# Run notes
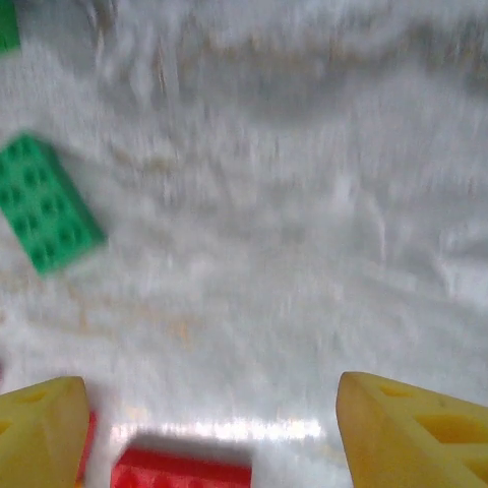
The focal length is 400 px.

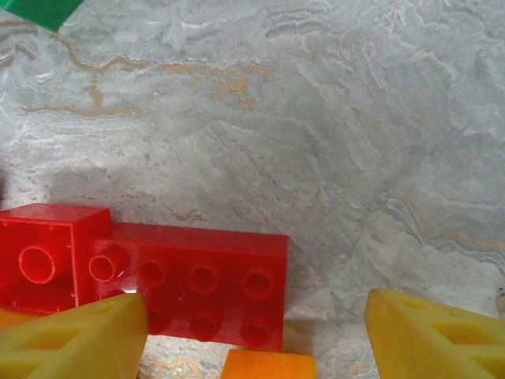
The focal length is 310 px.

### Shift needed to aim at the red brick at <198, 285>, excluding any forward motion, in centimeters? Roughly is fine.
left: 2, then up: 1

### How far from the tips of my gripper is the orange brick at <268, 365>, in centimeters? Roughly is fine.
3

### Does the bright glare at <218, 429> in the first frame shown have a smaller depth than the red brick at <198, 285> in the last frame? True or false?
False.

